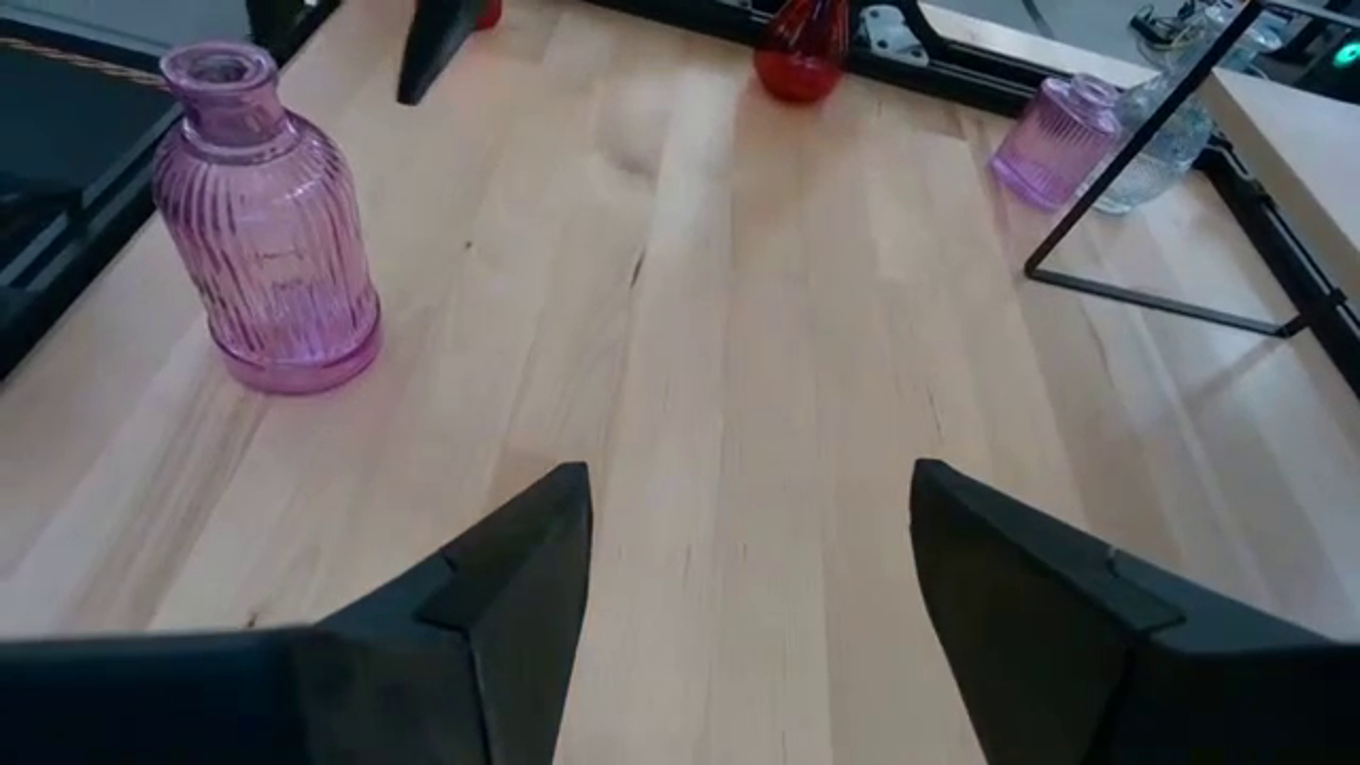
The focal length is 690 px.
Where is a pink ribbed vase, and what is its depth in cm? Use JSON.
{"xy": [251, 181], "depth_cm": 21.8}
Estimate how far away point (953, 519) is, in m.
0.090
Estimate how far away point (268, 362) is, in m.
0.269
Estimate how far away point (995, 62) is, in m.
0.598
